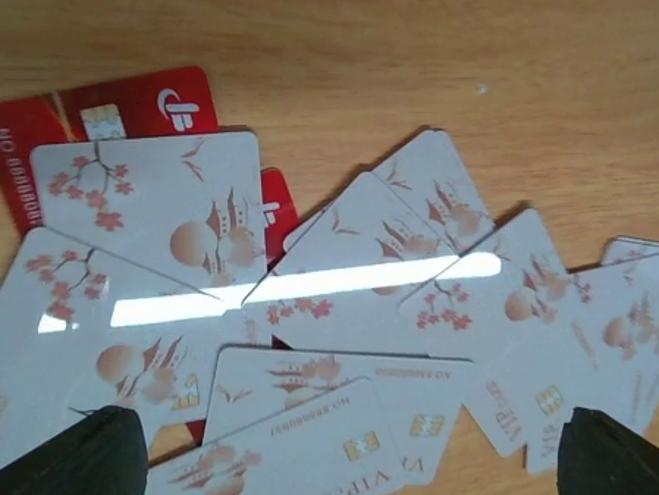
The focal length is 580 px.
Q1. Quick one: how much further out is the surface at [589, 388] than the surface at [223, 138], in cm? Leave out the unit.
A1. 6.7

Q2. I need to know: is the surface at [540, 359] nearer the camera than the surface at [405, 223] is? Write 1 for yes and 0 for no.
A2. 0

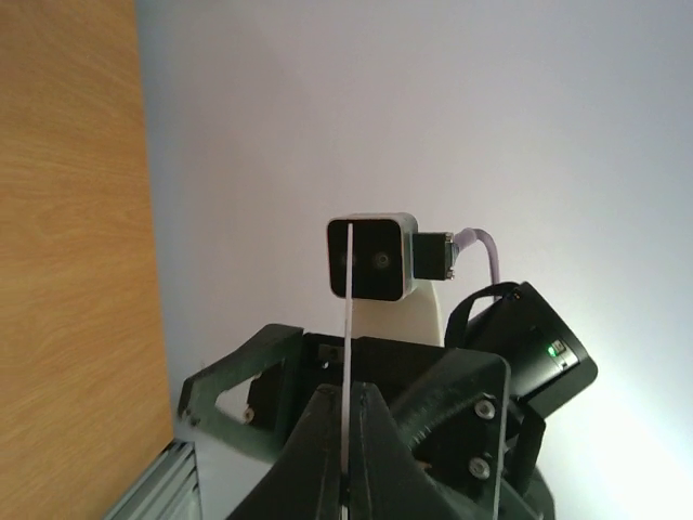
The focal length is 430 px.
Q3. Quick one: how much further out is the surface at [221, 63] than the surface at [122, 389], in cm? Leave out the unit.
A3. 10.5

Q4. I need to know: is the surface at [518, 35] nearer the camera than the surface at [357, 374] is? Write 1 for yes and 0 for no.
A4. 0

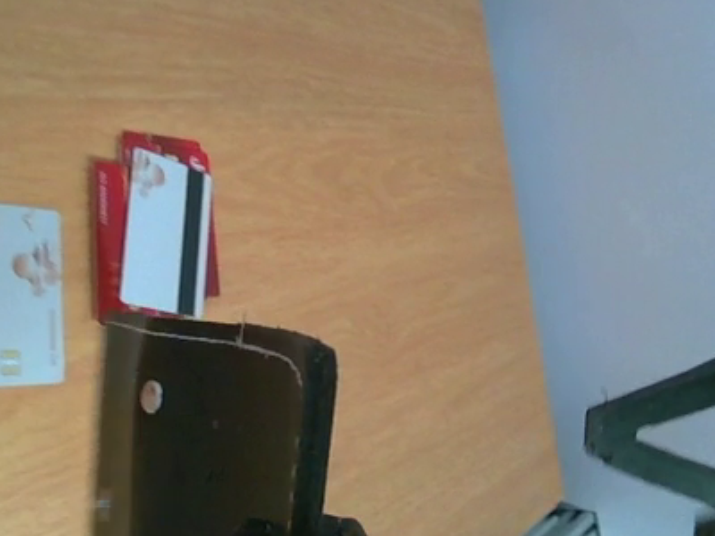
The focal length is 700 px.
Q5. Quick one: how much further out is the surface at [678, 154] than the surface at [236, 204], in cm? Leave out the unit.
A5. 22.7

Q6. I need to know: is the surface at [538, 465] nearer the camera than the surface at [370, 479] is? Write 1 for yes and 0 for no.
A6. 0

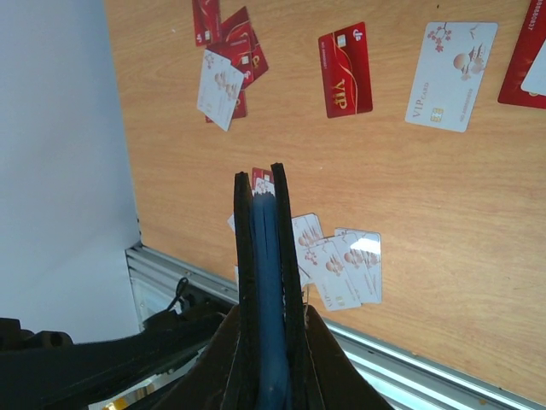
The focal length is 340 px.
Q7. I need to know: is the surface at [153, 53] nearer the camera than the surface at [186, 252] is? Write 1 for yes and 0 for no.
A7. 1

